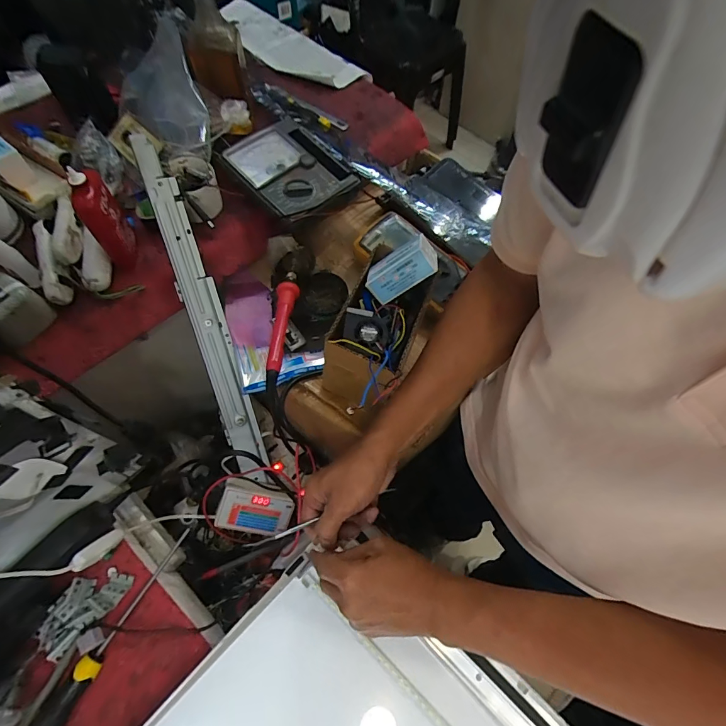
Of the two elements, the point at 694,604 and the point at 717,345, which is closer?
the point at 717,345

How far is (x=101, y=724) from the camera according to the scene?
1.283ft

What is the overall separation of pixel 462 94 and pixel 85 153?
5.839 ft

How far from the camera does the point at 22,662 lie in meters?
0.403

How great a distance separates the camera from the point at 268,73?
25.99 inches

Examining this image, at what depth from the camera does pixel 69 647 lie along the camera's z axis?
0.410 metres

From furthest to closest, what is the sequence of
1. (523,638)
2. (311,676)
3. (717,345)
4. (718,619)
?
(311,676), (523,638), (718,619), (717,345)

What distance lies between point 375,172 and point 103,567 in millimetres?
592

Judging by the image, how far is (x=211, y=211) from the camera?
0.524 metres

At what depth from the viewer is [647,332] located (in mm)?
216

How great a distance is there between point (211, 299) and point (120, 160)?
21.3 centimetres

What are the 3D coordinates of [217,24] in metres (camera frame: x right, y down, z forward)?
(-0.177, -0.413, 0.490)

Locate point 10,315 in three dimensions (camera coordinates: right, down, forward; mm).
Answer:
(-356, -48, 406)

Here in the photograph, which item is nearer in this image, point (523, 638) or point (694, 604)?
point (694, 604)

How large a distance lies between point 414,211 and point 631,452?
1.366ft

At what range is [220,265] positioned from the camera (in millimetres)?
525

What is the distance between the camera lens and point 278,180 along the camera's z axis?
530 mm

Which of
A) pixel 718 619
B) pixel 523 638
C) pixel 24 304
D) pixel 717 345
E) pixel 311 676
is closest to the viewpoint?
pixel 717 345

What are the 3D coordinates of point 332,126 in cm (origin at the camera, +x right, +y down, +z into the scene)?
(-4.7, -36.4, 61.9)

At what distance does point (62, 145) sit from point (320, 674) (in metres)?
2.359

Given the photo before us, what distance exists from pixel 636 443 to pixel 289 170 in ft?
1.628

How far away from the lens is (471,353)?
0.399 metres

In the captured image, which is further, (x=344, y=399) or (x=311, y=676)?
(x=311, y=676)
